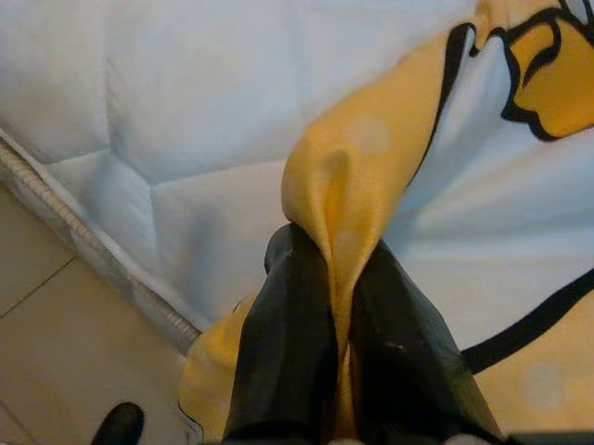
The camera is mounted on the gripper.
i need the depth for the spot at (161, 52)
I need it in millimetres.
200 millimeters

Is distance camera to the spot at (134, 80) smaller than 100 millimeters?
no

With the spot at (208, 246) as zero, what's the depth of the spot at (33, 63) (millimetres)?
33 millimeters

Find the distance between the spot at (208, 182) and the camera. I need it in millimetres.
177 millimeters

please estimate depth for the spot at (19, 131)
I need it in millimetres.
231 millimeters

i need the depth for the spot at (163, 216)
I need it in millimetres.
185 millimeters

Find the real distance, not the image one, between the spot at (208, 246) and the spot at (163, 216). I need it in millimetres.
27 millimeters

